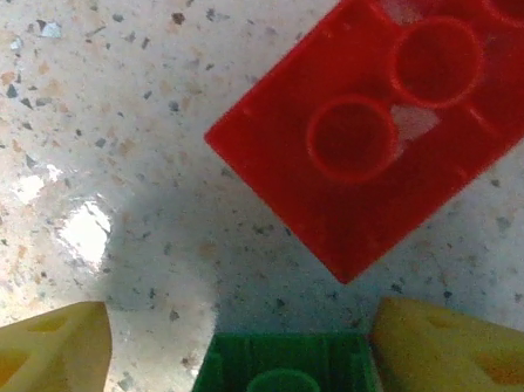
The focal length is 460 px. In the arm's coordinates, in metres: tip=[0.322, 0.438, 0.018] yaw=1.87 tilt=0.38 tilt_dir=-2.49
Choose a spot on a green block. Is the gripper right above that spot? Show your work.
Green block: at (281, 390)
Spot straight below the gripper: (243, 324)
Gap right in the picture ≈ 0.009 m
Gap up in the picture ≈ -0.005 m
Picture right, in the arm's axes = (cos(yaw), sin(yaw)) = (cos(1.87), sin(1.87)) = (-0.295, 0.956)
Picture up, in the arm's axes = (-sin(yaw), cos(yaw)) = (-0.956, -0.295)
Move = gap right · picture right + gap up · picture up = 0.009 · (-0.295, 0.956) + (-0.005) · (-0.956, -0.295) = (0.002, 0.010) m
Target = tip + move = (0.322, 0.438) + (0.002, 0.010) = (0.324, 0.448) m
Length of the move = √(0.002² + 0.010²) = 0.010 m
Lined up (within 0.02 m)? 0.010 < 0.02, so yes
